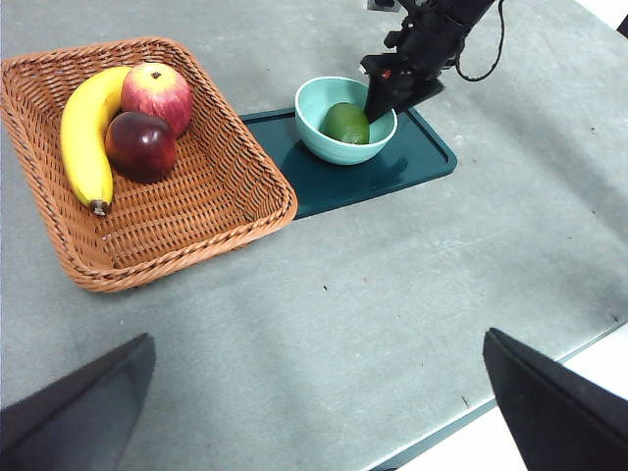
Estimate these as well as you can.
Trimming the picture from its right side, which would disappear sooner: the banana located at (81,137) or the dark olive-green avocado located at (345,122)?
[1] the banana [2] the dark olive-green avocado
2
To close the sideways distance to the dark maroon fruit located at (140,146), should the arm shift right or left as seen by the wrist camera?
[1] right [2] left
2
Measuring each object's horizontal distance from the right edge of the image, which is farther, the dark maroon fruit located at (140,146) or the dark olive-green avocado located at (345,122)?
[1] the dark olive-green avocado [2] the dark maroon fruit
2
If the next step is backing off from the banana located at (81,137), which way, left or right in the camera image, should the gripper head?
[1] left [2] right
2
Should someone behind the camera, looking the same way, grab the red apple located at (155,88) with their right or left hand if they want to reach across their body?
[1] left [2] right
2
